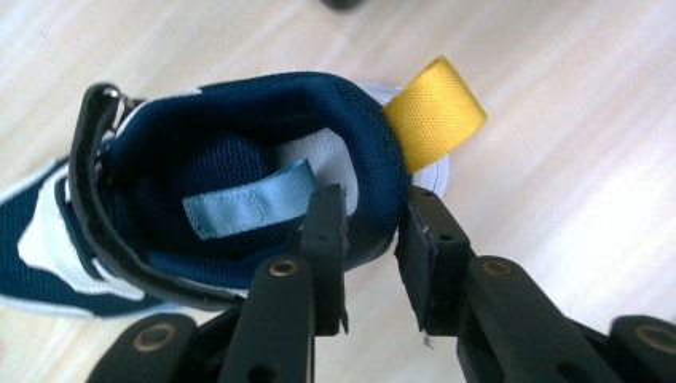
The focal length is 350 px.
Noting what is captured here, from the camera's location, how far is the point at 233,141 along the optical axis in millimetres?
121

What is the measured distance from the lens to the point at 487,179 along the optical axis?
0.189 meters

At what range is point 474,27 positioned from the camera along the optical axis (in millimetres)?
187

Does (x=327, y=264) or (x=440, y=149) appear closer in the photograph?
(x=327, y=264)

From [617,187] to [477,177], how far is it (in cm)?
7.5

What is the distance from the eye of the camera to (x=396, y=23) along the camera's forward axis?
18.8cm

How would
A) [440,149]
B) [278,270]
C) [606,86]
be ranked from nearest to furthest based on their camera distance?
[278,270] < [440,149] < [606,86]

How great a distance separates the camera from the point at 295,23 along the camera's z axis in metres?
0.190

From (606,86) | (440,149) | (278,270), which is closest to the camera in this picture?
(278,270)

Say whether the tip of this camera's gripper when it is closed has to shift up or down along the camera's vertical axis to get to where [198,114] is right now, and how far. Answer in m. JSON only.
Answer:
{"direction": "up", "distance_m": 0.032}

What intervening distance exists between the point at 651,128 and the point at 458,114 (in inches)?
6.37

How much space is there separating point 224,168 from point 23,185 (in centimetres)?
13.2

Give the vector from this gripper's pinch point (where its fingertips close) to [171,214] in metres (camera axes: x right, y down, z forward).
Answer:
(-0.072, 0.001, 0.016)

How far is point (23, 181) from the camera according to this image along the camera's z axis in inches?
7.18

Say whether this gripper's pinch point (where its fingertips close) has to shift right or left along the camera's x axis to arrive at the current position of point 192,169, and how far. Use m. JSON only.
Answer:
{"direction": "left", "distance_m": 0.062}

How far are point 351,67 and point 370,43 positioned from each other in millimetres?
17

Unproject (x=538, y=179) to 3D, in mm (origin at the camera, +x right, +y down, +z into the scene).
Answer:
(109, -7, 187)

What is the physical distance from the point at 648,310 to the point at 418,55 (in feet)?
0.611

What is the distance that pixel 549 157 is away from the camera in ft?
0.613

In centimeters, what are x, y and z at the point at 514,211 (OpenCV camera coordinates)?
(9.6, 1.1, 18.8)

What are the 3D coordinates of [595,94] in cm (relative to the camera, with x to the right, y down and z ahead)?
(13.9, -5.2, 18.5)

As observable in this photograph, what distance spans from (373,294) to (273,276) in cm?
13.8

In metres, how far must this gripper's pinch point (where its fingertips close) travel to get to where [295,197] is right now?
0.029

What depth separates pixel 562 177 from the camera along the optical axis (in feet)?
0.612

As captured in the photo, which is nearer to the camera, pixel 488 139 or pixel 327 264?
pixel 327 264

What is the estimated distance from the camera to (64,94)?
7.64 inches
